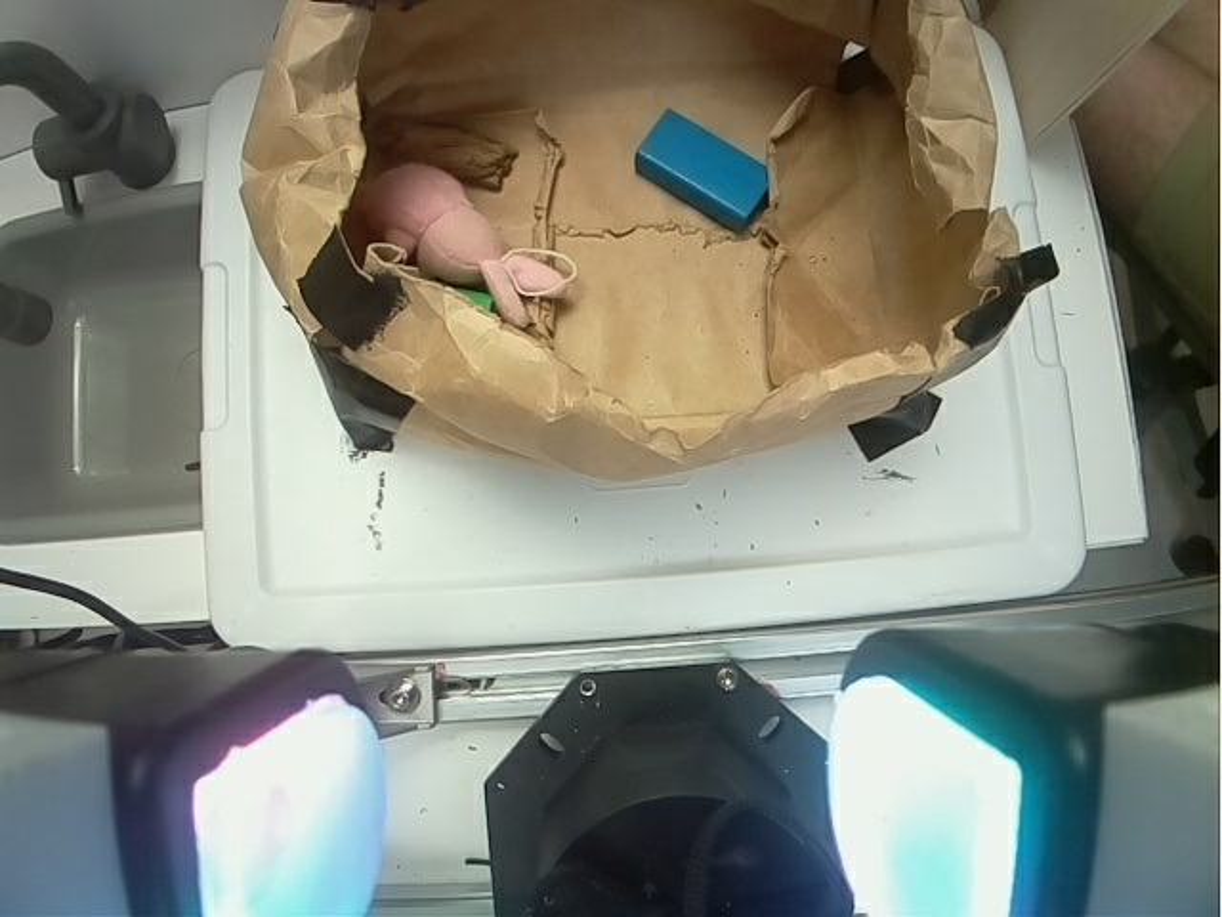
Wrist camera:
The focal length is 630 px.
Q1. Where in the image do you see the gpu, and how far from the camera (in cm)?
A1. I can't find the gpu in this picture.

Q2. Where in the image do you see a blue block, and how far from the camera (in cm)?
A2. <705, 167>, 28.6 cm

